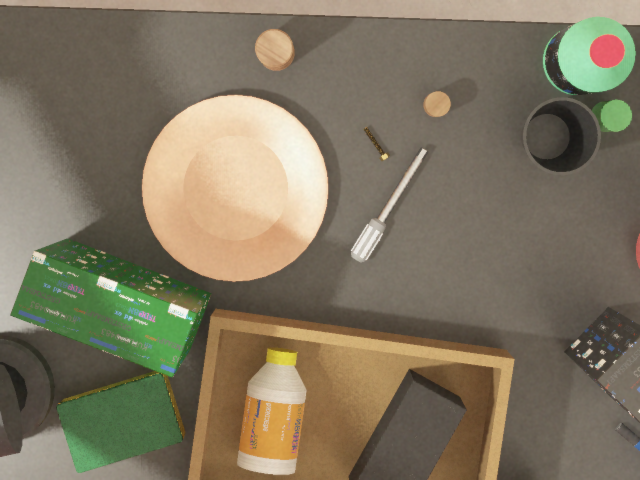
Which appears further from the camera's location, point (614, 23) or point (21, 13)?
point (21, 13)

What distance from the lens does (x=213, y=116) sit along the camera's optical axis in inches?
67.26

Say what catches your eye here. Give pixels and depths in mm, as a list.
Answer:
- cylinder [612, 115]: 1658 mm
- plate [235, 188]: 1722 mm

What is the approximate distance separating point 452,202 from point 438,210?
16mm

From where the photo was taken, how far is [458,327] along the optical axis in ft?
5.687

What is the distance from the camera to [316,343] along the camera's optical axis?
68.18 inches

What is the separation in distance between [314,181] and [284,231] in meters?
0.059

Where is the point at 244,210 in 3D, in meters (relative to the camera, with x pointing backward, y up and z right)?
(-1.723, 0.030, -0.077)

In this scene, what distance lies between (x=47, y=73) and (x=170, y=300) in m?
0.314

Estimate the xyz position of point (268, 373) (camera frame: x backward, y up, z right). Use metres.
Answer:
(-1.687, -0.133, -0.051)

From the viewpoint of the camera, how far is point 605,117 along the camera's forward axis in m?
1.658

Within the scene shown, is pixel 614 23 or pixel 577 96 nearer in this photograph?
pixel 614 23

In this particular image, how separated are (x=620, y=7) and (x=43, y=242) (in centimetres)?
104.6

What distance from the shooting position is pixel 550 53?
1662 millimetres

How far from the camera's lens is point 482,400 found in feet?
5.691

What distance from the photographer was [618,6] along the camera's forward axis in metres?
2.420

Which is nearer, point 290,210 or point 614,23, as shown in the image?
point 614,23

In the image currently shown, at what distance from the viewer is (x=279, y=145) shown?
171.5 cm
